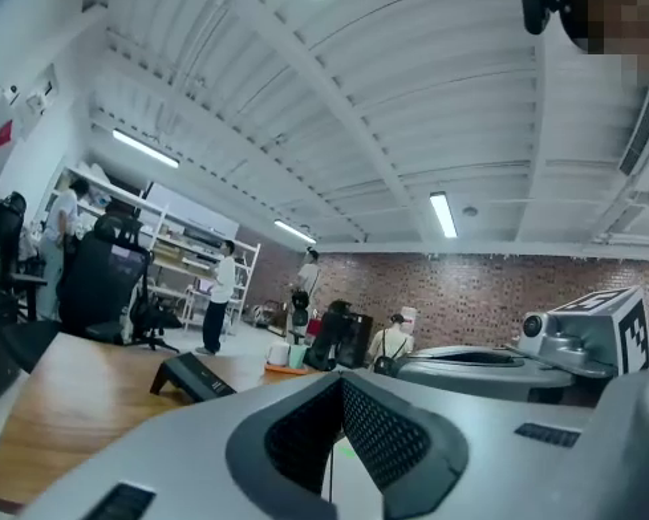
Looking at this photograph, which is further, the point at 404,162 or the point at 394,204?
the point at 394,204

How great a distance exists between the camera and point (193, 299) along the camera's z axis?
9.645 ft

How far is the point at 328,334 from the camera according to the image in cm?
205.6

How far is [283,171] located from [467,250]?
3312 mm

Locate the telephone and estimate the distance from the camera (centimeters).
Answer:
(194, 377), 39.4 centimeters

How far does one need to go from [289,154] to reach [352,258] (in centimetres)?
260.2

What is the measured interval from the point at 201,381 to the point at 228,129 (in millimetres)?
2846

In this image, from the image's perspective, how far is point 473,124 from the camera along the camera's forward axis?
1.369 m

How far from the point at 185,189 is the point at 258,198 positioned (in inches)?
58.15

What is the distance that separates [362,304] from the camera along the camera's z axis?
385.9 cm

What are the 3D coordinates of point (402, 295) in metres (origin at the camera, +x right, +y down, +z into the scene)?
(1.417, 0.643, 3.419)

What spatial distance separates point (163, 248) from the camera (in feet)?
9.274

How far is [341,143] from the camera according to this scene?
7.112 feet

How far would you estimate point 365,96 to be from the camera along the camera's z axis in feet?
4.972

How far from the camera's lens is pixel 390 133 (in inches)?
72.64

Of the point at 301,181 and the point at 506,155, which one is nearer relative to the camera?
the point at 506,155

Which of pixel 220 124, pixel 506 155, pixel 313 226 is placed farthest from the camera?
pixel 313 226

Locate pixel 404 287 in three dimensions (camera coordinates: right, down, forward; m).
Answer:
(1.459, 0.503, 3.465)
